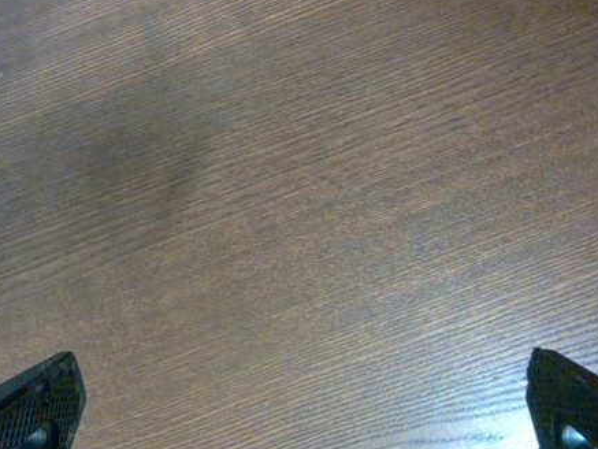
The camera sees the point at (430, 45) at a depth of 275mm.
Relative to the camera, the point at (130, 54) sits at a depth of 281mm.
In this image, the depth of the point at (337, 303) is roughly 256mm.
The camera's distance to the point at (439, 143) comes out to 266mm.
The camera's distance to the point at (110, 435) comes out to 250mm.
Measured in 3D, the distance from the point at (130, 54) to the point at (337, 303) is 204mm.
